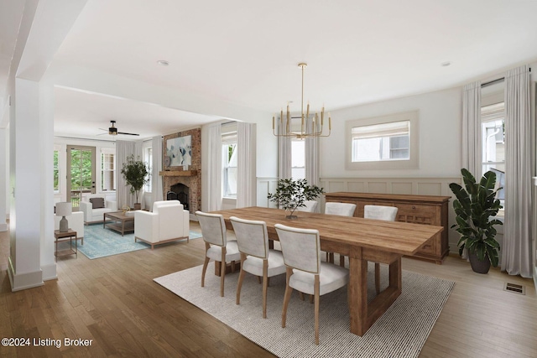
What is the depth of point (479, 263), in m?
3.582
